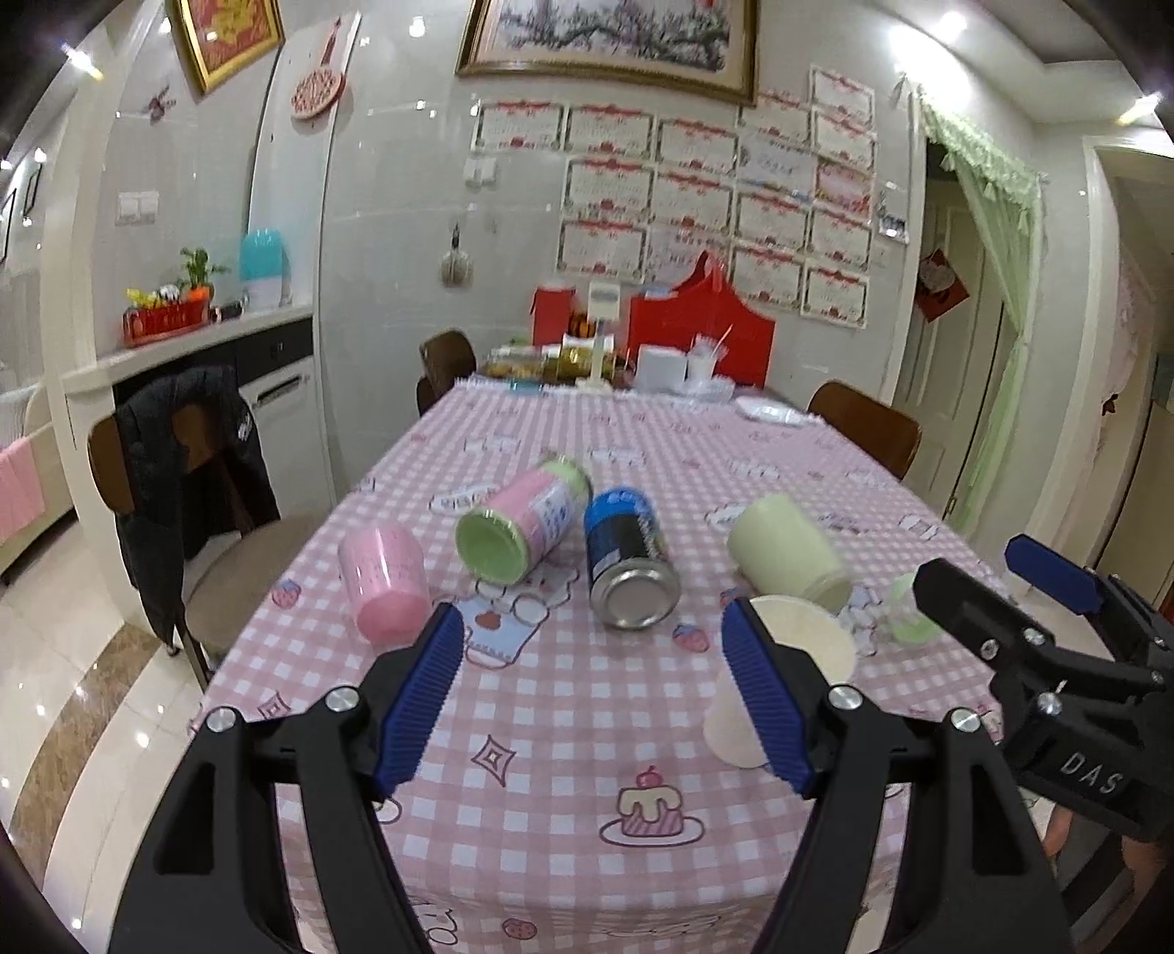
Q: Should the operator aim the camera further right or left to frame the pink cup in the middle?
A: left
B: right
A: A
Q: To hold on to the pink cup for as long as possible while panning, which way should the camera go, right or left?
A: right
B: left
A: B
